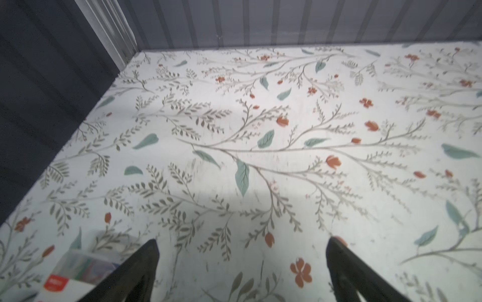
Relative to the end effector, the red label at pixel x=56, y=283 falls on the left.
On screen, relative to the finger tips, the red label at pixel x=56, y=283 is lower.
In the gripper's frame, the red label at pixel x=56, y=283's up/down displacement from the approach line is 1.5 inches down.
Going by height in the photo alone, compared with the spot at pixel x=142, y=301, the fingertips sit higher.
